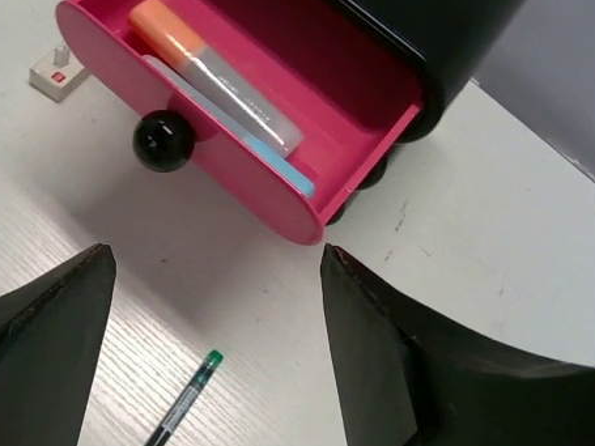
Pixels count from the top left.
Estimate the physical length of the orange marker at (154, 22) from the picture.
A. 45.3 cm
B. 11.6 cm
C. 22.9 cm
B.

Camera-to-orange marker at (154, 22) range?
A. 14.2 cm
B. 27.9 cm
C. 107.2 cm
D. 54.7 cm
B.

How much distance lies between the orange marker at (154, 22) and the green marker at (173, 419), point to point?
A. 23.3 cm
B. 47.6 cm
A.

